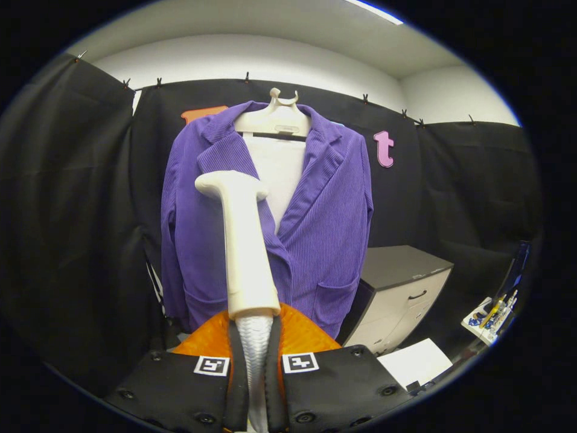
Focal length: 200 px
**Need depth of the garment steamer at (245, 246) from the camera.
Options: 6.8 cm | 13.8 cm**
13.8 cm

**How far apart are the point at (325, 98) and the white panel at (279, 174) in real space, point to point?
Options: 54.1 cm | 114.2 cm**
114.2 cm

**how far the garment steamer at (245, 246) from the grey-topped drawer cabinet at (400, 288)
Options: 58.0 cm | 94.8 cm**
58.0 cm

